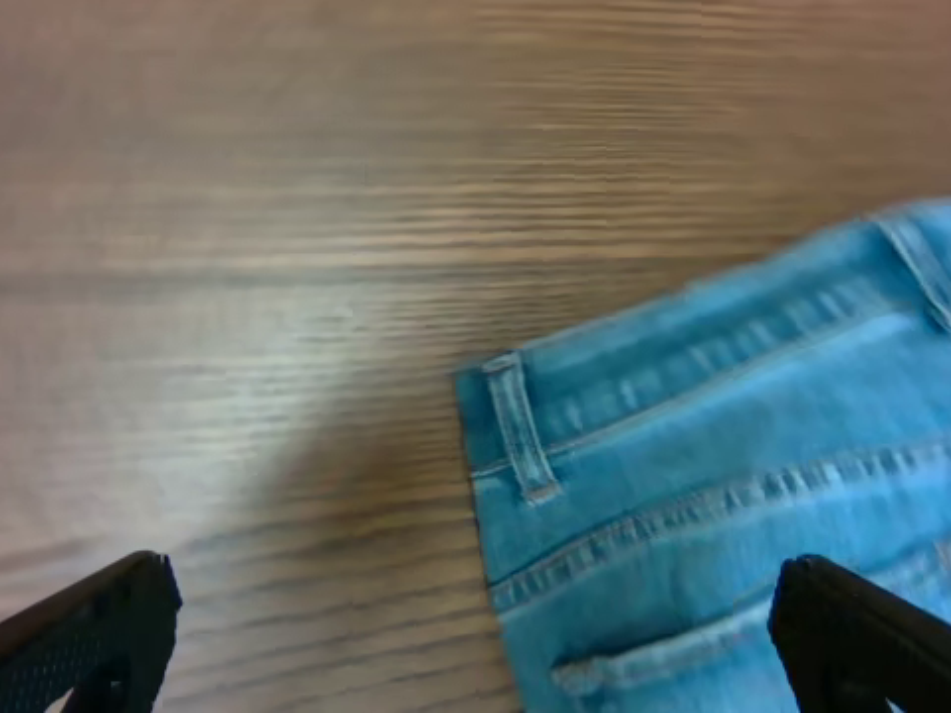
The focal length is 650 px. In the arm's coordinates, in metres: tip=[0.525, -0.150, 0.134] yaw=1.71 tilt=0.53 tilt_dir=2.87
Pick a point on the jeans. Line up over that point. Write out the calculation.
Jeans: pixel (843, 407)
Where the gripper would land: (387, 470)
Gap right in the picture ≈ 0.140 m
Gap up in the picture ≈ 0.025 m
Picture right, in the arm's axes = (cos(yaw), sin(yaw)) = (cos(1.71), sin(1.71)) = (-0.139, 0.990)
Picture up, in the arm's axes = (-sin(yaw), cos(yaw)) = (-0.990, -0.139)
Move = gap right * picture right + gap up * picture up = 0.140 * (-0.139, 0.990) + 0.025 * (-0.990, -0.139) = (-0.044, 0.135) m
New position = tip + move = (0.525, -0.150) + (-0.044, 0.135) = (0.481, -0.015) m
Distance to move = sqrt((-0.044)^2 + 0.135^2) = 0.142 m
Lined up already (within 0.02 m)? 0.142 >= 0.02, so no
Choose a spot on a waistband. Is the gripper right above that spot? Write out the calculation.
Waistband: pixel (948, 254)
Where the gripper would land: (387, 470)
Gap right in the picture ≈ 0.201 m
Gap up in the picture ≈ 0.081 m
Picture right, in the arm's axes = (cos(yaw), sin(yaw)) = (cos(1.71), sin(1.71)) = (-0.139, 0.990)
Picture up, in the arm's axes = (-sin(yaw), cos(yaw)) = (-0.990, -0.139)
Move = gap right * picture right + gap up * picture up = 0.201 * (-0.139, 0.990) + 0.081 * (-0.990, -0.139) = (-0.108, 0.188) m
New position = tip + move = (0.525, -0.150) + (-0.108, 0.188) = (0.417, 0.038) m
Distance to move = sqrt((-0.108)^2 + 0.188^2) = 0.217 m
Lined up (within 0.02 m)? 0.217 >= 0.02, so no
